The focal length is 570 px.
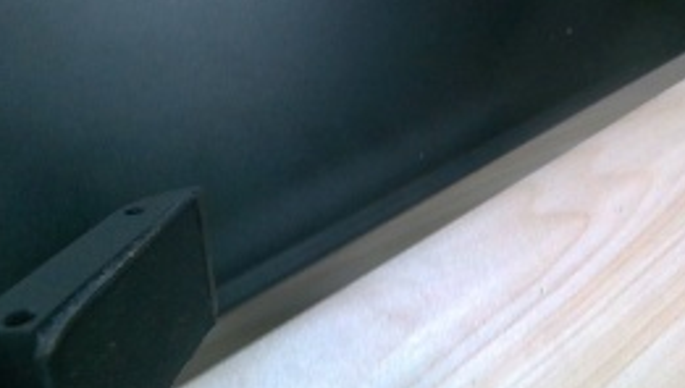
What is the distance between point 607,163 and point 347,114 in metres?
0.107

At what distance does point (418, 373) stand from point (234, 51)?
0.137 metres

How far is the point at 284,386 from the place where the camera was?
0.165 meters

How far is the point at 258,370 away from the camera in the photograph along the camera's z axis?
0.167 meters

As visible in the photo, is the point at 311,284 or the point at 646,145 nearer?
the point at 311,284

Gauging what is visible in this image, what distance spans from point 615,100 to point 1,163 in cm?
23.3

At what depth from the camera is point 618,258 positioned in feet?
0.643

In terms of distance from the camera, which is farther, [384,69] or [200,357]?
[384,69]

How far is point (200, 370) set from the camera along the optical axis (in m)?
0.166

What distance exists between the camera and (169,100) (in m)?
0.208

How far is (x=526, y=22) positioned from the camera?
251 mm

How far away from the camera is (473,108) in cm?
21.9

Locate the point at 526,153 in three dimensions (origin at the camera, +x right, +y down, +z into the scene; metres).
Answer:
(0.073, -0.016, 0.219)

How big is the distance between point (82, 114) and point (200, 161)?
0.142 feet

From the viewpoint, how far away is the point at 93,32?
222 mm

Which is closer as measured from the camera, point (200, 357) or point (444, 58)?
point (200, 357)

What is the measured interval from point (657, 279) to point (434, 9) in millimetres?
147

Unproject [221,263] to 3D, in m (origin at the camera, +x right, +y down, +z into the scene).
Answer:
(-0.035, 0.020, 0.175)

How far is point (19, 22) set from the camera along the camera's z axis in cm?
22.2

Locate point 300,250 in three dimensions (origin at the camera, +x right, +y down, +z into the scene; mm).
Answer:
(-12, 17, 179)

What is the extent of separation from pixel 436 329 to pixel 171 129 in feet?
0.361
